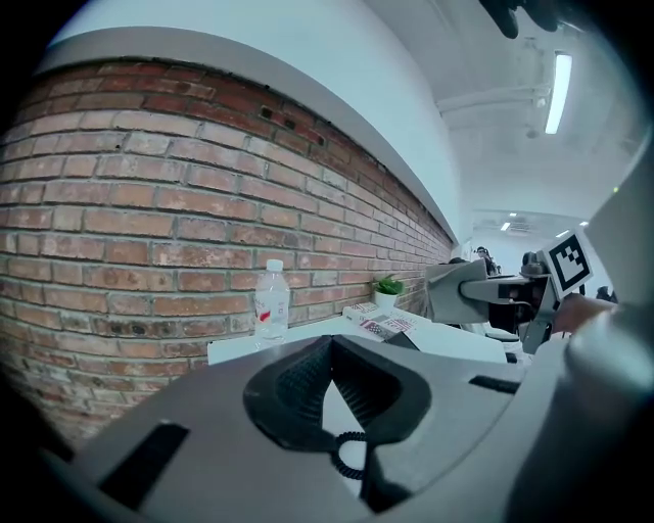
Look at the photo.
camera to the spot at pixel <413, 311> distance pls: 49.7 inches
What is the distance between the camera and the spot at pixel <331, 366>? 3.8 inches
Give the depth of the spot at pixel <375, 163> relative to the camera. 25.4 inches
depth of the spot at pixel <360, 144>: 20.1 inches
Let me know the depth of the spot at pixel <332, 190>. 20.0 inches
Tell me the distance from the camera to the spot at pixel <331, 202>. 20.2 inches
